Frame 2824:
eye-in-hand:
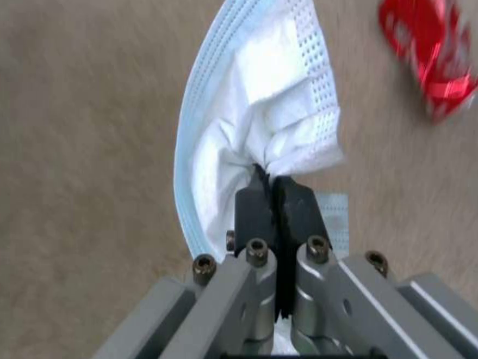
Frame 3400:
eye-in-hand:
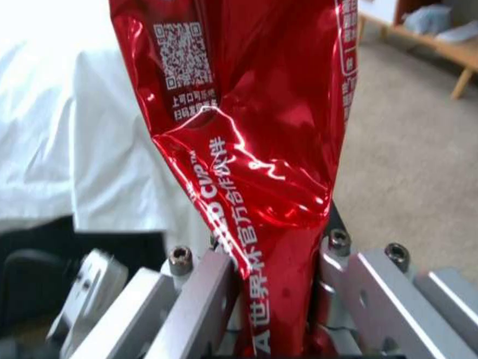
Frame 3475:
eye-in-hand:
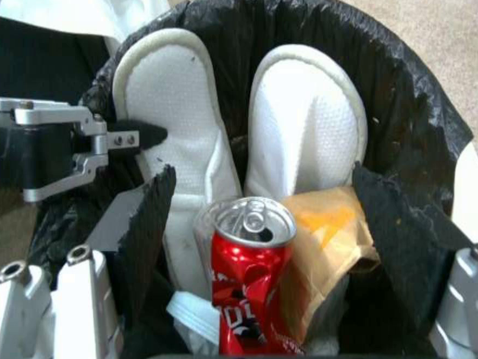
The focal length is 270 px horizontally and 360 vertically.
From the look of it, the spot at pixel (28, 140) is 5.5 in from the camera.
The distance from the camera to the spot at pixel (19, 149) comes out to 5.5 in.
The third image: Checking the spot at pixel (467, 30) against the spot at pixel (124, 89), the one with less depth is the spot at pixel (124, 89).
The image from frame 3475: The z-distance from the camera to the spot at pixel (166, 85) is 8.1 in.
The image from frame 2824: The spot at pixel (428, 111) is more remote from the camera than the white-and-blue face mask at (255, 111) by 5.9 in.
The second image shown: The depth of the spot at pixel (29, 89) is 12.7 in.
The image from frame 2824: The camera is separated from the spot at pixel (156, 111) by 11.5 in.
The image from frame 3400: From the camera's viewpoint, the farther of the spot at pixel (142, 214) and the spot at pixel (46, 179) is the spot at pixel (142, 214).
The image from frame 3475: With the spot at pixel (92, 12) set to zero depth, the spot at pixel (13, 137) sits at -6.7 in.
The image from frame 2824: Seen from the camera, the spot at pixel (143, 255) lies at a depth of 10.2 in.
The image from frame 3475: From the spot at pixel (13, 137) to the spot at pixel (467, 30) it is 41.0 in.
